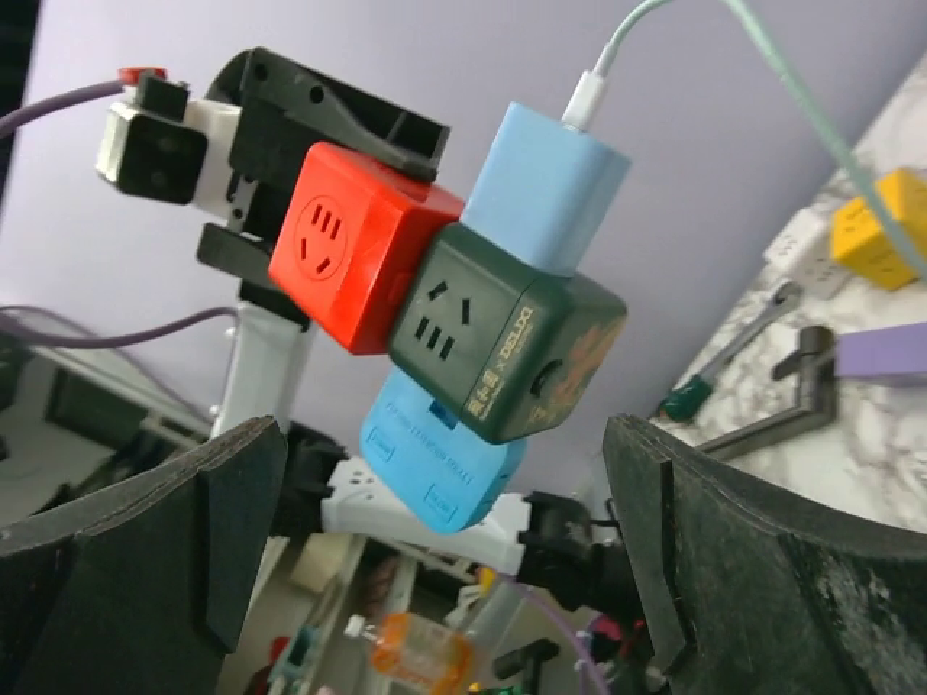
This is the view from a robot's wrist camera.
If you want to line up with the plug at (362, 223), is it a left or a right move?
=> left
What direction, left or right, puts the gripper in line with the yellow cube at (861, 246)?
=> right
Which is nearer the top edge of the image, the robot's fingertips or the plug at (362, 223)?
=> the plug at (362, 223)
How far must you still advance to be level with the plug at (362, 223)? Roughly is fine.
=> 66 mm
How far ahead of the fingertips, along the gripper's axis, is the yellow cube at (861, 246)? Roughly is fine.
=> 258 mm
